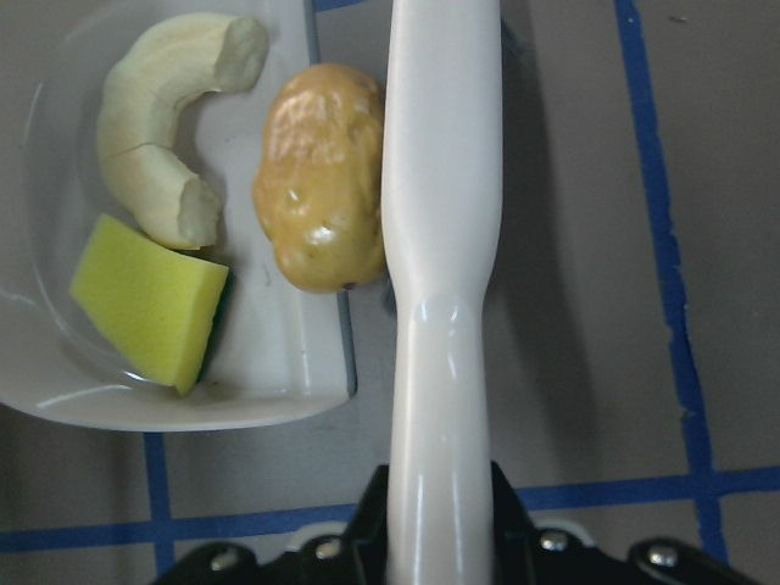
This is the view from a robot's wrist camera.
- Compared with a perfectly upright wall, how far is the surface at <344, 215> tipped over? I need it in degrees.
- Approx. 80 degrees.
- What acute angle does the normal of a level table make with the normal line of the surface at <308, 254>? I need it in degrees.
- Approx. 29 degrees.
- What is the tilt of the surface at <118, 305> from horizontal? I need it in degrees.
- Approx. 8 degrees.
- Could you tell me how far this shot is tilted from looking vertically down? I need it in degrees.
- Approx. 9 degrees.
